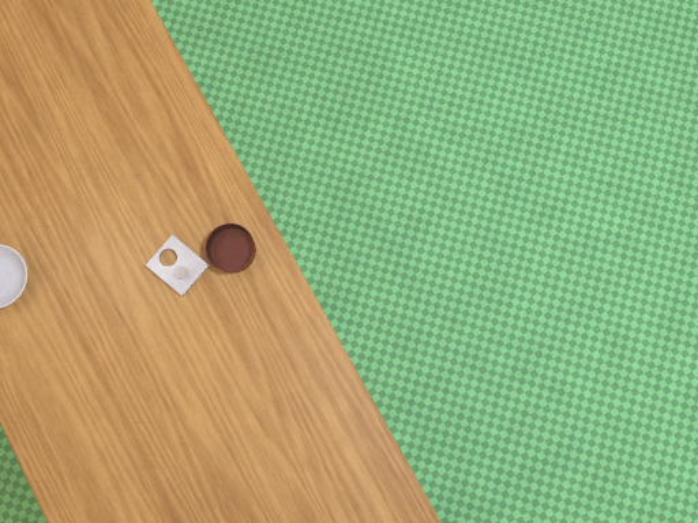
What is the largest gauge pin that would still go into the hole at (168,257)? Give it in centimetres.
2.9
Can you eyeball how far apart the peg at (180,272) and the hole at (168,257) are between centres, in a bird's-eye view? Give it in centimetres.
3.4
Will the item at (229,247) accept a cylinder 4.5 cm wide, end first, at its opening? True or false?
True.
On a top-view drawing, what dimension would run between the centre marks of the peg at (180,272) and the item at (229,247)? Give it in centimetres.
8.7
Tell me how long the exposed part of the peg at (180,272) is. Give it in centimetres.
0.9
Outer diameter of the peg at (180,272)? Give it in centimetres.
2.0
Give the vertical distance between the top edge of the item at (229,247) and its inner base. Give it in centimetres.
2.7
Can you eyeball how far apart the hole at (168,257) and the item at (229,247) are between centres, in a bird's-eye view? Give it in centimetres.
10.2
